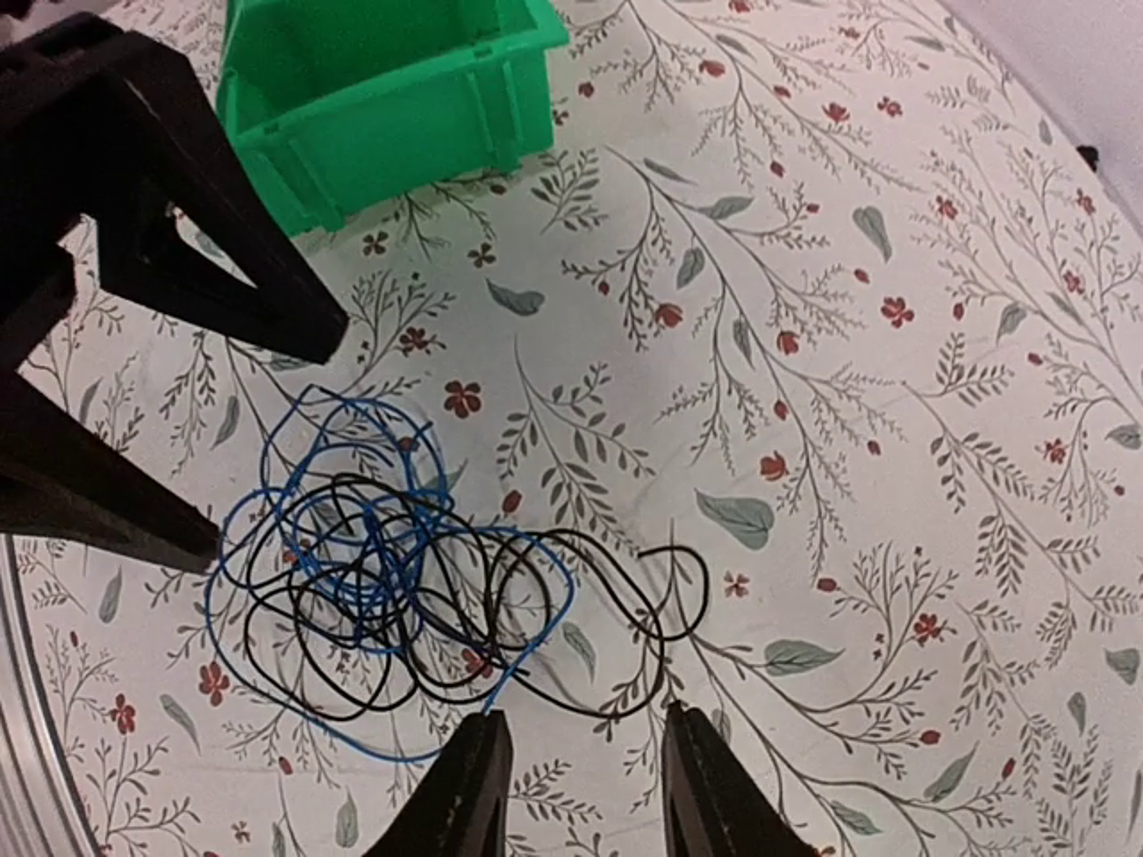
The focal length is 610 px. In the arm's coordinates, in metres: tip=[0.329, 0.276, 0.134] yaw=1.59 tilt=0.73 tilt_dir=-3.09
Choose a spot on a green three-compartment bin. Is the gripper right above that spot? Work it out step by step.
Green three-compartment bin: at (354, 102)
Going straight down, the gripper lands at: (590, 661)
Gap right in the picture ~ -0.084 m
Gap up in the picture ~ 0.202 m
Picture right, in the arm's axes = (cos(yaw), sin(yaw)) = (cos(1.59), sin(1.59)) = (-0.019, 1.000)
Picture up, in the arm's axes = (-sin(yaw), cos(yaw)) = (-1.000, -0.019)
Move = gap right * picture right + gap up * picture up = -0.084 * (-0.019, 1.000) + 0.202 * (-1.000, -0.019) = (-0.200, -0.088) m
New position = tip + move = (0.329, 0.276) + (-0.200, -0.088) = (0.129, 0.188) m
Length of the move = sqrt((-0.200)**2 + (-0.088)**2) = 0.219 m
Lined up (within 0.02 m)? 0.219 >= 0.02, so no
